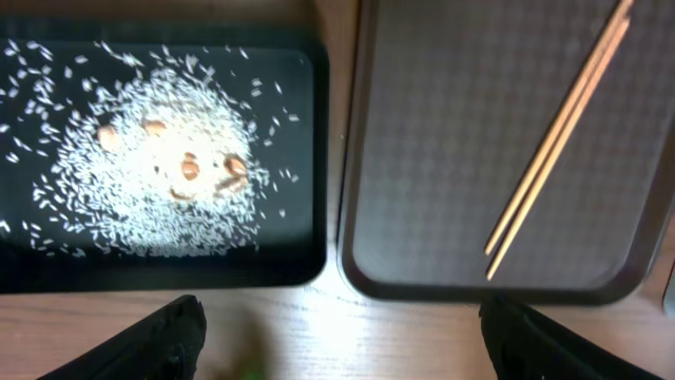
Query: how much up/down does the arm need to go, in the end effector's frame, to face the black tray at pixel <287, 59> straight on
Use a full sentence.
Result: In the gripper's frame, the black tray at pixel <287, 59> sits relative to its pointing line, up or down, at 4.8 centimeters up.
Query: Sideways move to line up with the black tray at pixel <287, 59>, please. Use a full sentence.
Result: Taken left-right from the claw, the black tray at pixel <287, 59> is located 3.9 centimeters to the left.
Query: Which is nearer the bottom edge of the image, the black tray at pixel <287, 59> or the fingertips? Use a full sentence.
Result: The fingertips are closer to the bottom edge than the black tray at pixel <287, 59>.
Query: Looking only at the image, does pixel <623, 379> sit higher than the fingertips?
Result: No.
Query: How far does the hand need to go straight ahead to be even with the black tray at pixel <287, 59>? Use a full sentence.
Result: Only counting the approach direction, the black tray at pixel <287, 59> is forward of the fingertip plane by 20.2 centimeters.
